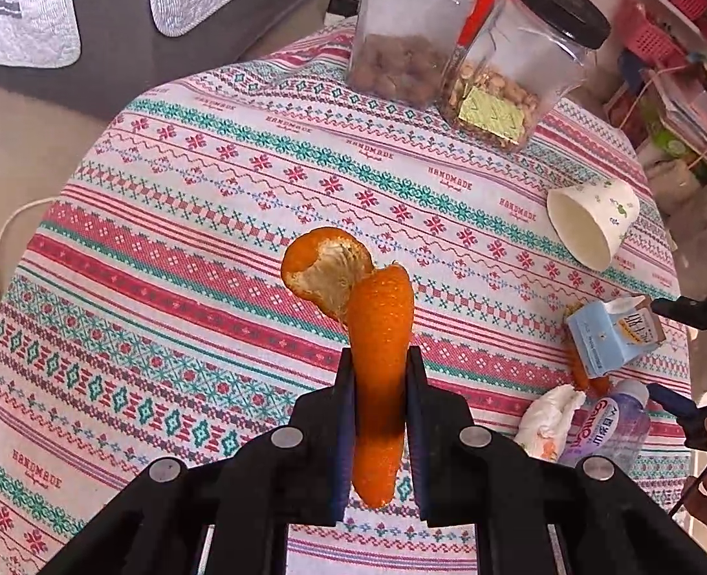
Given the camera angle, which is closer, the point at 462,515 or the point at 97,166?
the point at 462,515

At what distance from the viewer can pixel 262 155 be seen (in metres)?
0.29

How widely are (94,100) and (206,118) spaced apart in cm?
37.7

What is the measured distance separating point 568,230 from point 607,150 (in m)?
0.21

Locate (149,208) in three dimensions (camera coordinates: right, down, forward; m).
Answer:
(-0.144, -0.053, 0.250)

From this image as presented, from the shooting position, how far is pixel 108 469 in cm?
18.2

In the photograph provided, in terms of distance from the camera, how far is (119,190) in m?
0.25

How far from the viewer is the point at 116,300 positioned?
0.22 metres

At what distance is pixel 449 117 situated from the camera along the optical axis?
0.35 meters

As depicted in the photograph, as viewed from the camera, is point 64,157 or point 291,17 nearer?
point 64,157

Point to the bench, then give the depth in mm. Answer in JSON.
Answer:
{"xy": [182, 288], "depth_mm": 235}

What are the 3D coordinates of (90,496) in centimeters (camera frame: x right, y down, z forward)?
(-15.6, 12.4, 17.1)

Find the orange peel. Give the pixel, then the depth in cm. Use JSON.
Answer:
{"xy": [376, 353], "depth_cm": 10.5}

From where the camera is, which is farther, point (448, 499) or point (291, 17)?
point (291, 17)

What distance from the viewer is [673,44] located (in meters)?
0.64

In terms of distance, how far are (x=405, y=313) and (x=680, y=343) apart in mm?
405

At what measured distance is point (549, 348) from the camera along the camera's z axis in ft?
0.94

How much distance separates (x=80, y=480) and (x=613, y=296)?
1.469 ft

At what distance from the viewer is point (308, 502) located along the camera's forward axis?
6.5 centimetres
